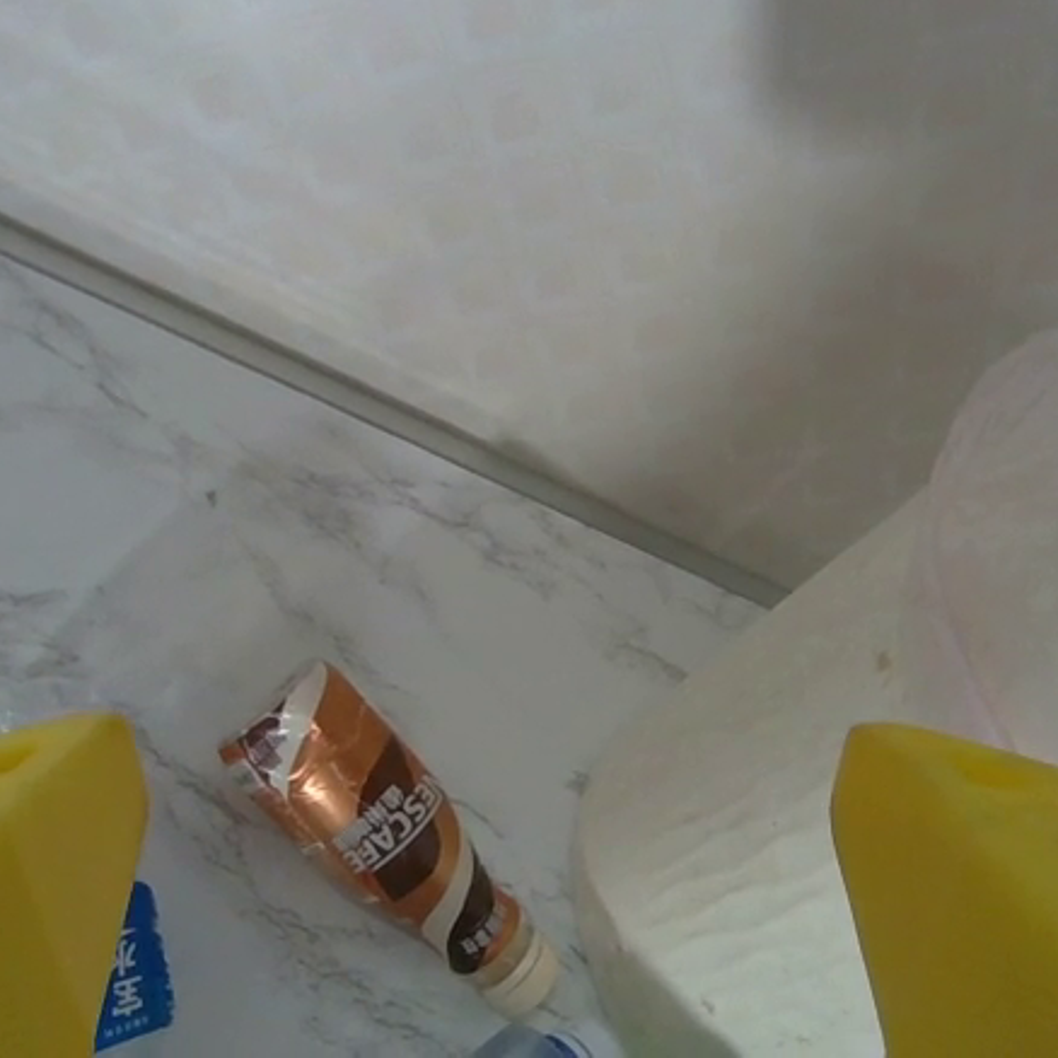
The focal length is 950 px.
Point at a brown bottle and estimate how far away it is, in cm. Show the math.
Position in the image: (382, 829)
Endpoints: (273, 708), (542, 1002)
Span in the image = √((542 - 273)² + (1002 - 708)²) = 398 px
Physical span ≈ 16.5 cm
Distance from the camera = focal length · physical span / span in the image = 950 · 16.5 / 398 = 39.4 cm
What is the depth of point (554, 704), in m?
0.50
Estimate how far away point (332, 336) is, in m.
0.56
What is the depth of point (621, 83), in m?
0.42
